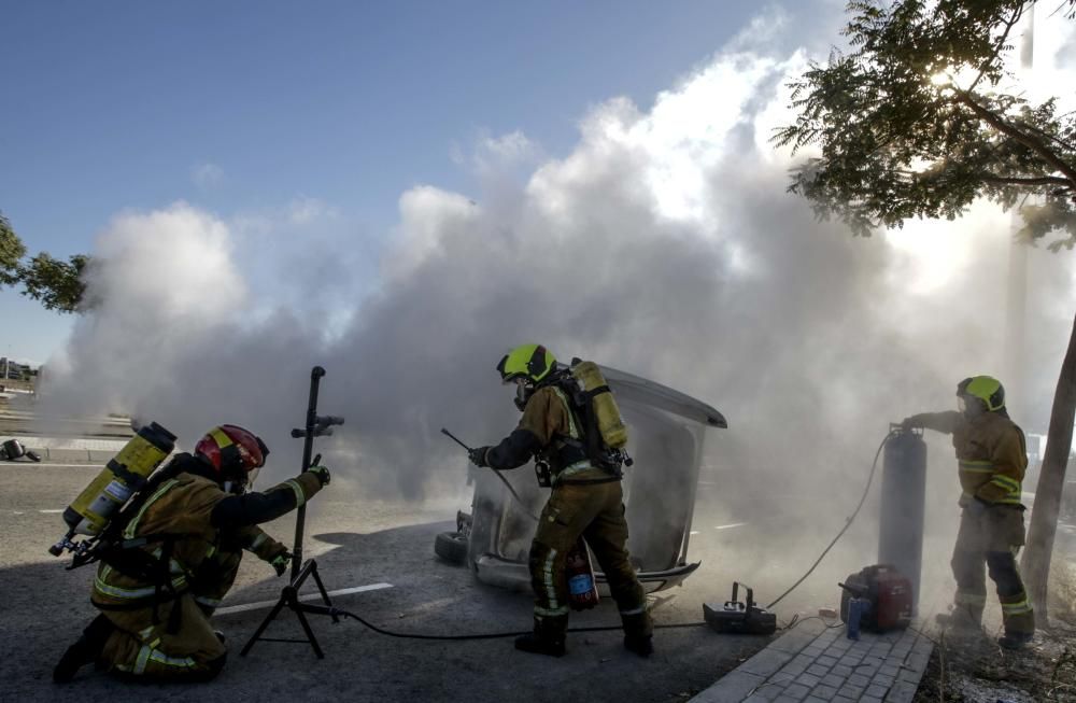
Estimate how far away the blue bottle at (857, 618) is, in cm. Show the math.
Endpoints: (860, 597), (853, 640)
Physical size ≈ 30.1 cm
Size in the image = √((860 − 853)² + (640 − 597)²) = 44 px
Focal length ≈ 710 px
Depth = focal length × physical size / size in the image = 710 × 30.1 / 44 = 485.7 cm
